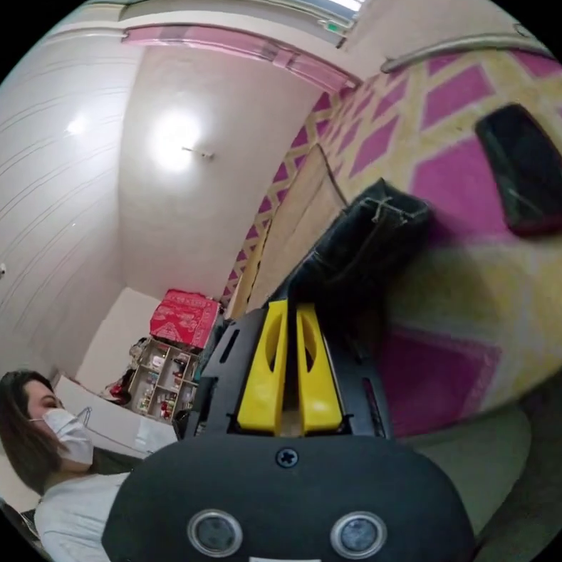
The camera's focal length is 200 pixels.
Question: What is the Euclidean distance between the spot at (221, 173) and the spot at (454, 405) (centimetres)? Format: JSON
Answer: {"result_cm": 261.0}

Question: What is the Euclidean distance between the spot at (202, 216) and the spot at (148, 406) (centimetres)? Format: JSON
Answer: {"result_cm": 306.2}

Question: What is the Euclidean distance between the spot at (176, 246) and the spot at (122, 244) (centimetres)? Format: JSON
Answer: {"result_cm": 123.3}

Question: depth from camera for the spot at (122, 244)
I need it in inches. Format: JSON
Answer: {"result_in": 119.4}

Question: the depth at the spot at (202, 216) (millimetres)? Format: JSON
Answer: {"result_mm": 2586}

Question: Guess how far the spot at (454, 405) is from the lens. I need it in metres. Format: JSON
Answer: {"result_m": 0.110}

